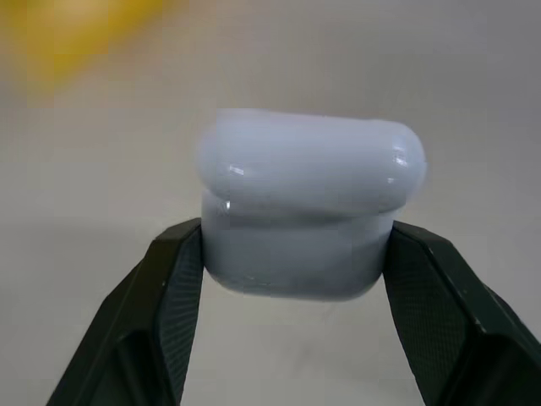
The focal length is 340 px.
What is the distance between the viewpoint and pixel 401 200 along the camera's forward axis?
0.237ft

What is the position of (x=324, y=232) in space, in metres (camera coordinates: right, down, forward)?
(0.013, 0.007, 0.079)

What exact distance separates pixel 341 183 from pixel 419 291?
0.096ft

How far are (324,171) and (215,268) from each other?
39 millimetres

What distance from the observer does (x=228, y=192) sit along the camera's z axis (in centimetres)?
7.6

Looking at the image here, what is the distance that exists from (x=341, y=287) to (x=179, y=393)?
44 millimetres

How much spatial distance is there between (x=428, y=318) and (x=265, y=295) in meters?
0.04

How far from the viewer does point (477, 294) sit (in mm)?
61

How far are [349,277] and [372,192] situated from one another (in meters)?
0.02

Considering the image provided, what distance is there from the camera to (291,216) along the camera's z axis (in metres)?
0.08

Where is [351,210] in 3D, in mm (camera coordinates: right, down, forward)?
(18, 1, 74)

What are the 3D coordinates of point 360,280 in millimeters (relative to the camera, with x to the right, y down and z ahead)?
(23, 19, 83)

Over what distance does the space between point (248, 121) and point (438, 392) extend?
2.74 inches

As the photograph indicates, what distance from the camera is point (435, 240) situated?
7.3 cm

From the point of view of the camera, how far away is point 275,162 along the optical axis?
0.237 feet

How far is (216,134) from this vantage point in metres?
0.07

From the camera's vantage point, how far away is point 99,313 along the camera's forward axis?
0.06 meters

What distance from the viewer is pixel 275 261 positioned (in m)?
0.08
